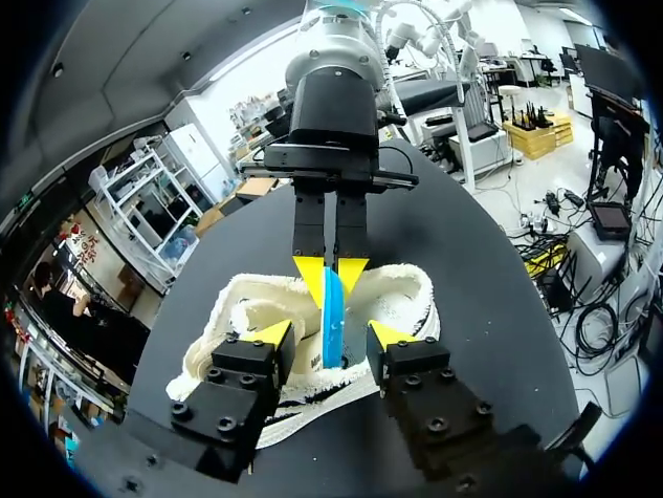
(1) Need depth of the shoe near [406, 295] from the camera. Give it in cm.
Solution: 14.8 centimetres
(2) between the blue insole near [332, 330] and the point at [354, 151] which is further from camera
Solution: the point at [354, 151]
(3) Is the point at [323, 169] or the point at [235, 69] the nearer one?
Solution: the point at [323, 169]
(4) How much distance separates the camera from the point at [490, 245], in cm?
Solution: 17.4 centimetres
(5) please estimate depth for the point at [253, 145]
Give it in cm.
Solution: 390.3 centimetres
